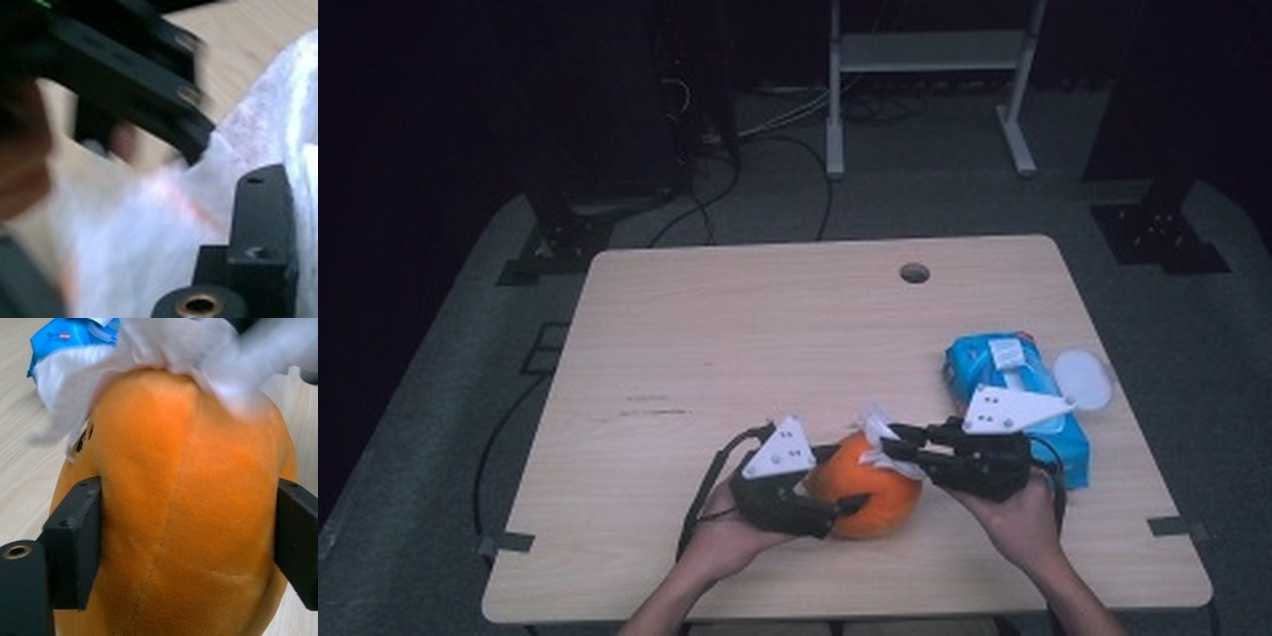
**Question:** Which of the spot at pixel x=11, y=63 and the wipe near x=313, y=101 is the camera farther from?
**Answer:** The spot at pixel x=11, y=63

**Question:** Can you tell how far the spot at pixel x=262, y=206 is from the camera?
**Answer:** 0.085 m

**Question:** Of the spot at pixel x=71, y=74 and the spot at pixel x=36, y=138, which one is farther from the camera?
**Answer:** The spot at pixel x=36, y=138

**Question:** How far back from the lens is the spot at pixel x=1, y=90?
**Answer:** 0.188 m

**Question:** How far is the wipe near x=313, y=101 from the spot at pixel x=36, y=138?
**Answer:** 0.125 m

